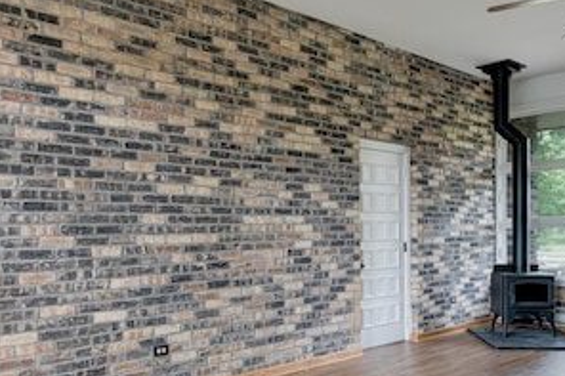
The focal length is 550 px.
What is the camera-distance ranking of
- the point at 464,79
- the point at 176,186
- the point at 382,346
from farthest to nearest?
the point at 464,79 > the point at 382,346 > the point at 176,186

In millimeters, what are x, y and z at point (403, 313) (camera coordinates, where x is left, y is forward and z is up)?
(-1319, 5872, -1380)

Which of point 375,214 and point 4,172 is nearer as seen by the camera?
point 4,172

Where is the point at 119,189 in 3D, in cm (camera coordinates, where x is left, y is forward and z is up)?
(108, 374, -3)

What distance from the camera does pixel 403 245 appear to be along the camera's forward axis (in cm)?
589

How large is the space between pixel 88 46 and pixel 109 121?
481 mm

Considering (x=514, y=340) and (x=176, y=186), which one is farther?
(x=514, y=340)

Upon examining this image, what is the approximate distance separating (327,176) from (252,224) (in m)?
0.97

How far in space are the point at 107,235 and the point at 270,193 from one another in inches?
56.6

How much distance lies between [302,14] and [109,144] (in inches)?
86.0

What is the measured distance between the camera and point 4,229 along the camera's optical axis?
327 cm

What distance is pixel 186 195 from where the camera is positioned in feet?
13.4

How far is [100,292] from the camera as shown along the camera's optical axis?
361 cm

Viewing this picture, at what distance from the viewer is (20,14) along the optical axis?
11.3ft

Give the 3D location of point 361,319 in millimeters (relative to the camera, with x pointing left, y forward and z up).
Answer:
(-788, 5367, -1317)

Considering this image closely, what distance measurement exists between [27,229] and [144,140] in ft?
3.19

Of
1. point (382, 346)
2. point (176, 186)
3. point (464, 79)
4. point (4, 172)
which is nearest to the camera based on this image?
point (4, 172)

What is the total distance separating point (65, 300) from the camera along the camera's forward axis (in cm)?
346

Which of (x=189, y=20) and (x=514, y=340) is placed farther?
(x=514, y=340)

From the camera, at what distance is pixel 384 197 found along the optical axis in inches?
227

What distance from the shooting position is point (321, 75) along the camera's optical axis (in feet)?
16.8

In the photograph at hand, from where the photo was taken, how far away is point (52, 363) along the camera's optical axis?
338cm

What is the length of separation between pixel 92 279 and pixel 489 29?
4085 millimetres
